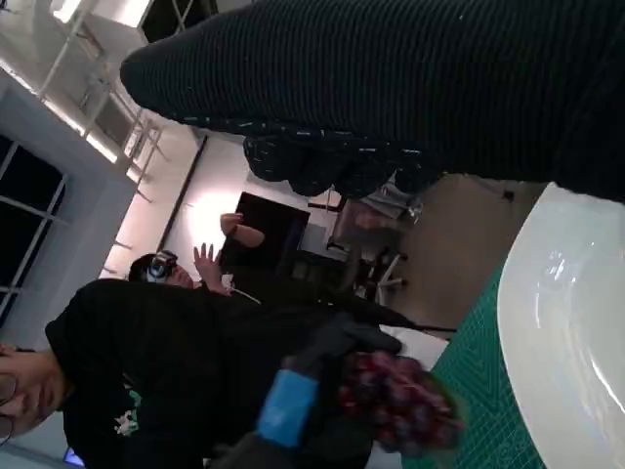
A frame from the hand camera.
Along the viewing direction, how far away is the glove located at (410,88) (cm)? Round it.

7 centimeters

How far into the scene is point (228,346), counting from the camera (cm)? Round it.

66 centimeters

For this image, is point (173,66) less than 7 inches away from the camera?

Yes

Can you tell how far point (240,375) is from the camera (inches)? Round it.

25 inches

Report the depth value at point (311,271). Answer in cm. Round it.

361 centimeters

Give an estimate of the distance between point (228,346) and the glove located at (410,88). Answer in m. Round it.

0.65 meters

